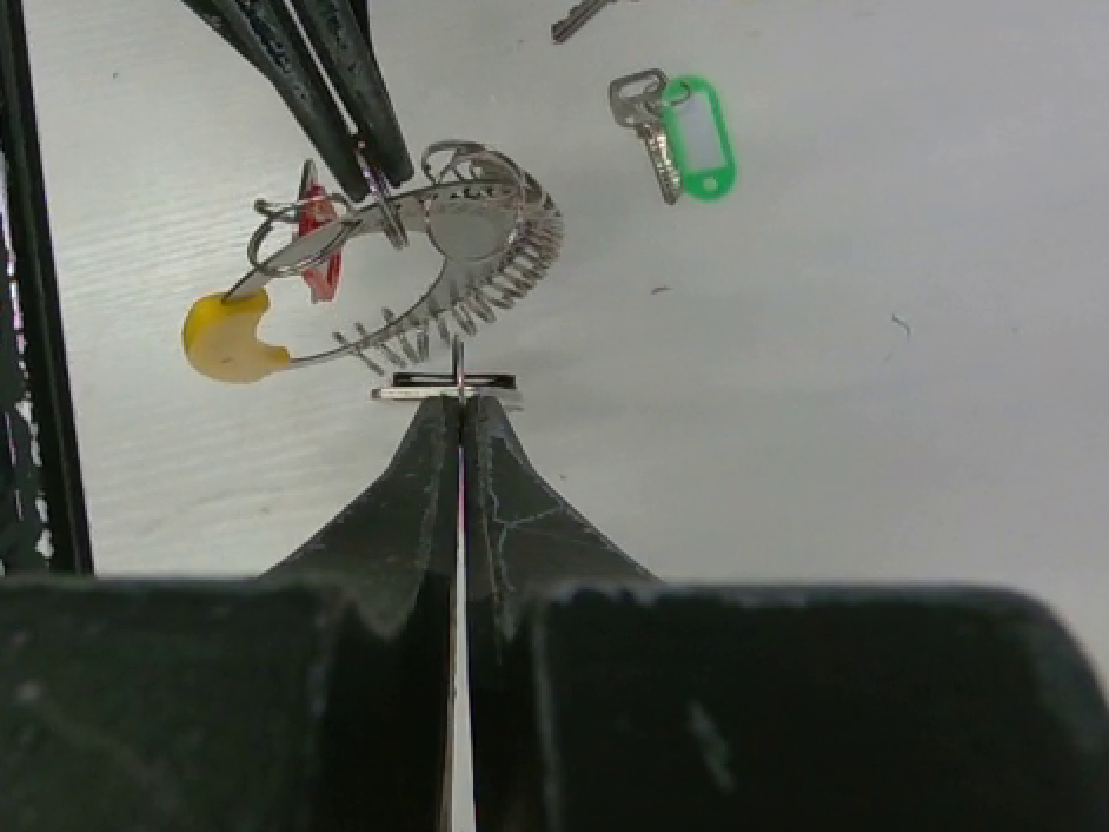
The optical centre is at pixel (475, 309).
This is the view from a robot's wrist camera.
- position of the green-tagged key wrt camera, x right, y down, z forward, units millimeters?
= (83, -73, 348)
